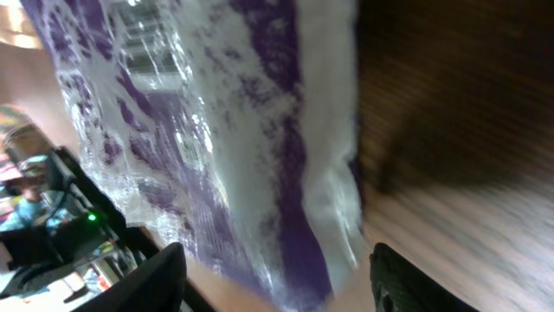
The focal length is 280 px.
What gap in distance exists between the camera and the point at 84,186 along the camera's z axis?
19.49 inches

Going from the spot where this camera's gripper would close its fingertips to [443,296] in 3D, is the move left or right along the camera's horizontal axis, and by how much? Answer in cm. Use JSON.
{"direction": "right", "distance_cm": 3.7}

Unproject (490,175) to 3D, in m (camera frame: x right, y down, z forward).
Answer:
(0.062, 0.006, 0.080)

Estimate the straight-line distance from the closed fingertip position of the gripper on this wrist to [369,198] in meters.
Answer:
0.046

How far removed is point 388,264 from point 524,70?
5.9 centimetres

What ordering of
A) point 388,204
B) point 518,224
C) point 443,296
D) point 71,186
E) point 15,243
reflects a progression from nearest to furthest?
point 443,296 < point 518,224 < point 388,204 < point 15,243 < point 71,186

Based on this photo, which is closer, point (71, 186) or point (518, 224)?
point (518, 224)

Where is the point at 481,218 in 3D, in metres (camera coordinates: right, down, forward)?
(0.065, 0.020, 0.088)

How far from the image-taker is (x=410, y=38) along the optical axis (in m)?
0.078

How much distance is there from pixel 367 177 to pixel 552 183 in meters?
0.052

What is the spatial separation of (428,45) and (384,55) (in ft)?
0.040

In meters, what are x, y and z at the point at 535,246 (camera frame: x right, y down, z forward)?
(0.076, 0.027, 0.081)

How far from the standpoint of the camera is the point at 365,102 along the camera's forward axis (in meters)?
0.095

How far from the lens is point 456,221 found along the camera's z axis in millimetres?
94

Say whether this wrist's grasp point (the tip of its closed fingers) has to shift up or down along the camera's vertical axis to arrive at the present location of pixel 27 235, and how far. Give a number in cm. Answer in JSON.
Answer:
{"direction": "down", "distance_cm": 7.6}

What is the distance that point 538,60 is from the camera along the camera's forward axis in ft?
0.207

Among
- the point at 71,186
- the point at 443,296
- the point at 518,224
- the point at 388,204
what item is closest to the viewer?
the point at 443,296

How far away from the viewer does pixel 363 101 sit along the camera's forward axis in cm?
9.5

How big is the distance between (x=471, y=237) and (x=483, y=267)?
1.2 centimetres

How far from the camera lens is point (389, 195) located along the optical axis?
0.106 meters

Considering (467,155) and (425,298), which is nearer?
(425,298)

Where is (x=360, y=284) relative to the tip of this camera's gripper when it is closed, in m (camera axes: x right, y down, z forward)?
(0.044, 0.031, 0.047)

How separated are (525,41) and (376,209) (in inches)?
2.79

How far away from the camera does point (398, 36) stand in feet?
0.260

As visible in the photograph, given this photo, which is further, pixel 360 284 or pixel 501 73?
pixel 360 284

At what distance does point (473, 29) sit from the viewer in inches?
2.68

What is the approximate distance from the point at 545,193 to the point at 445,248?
0.037 m
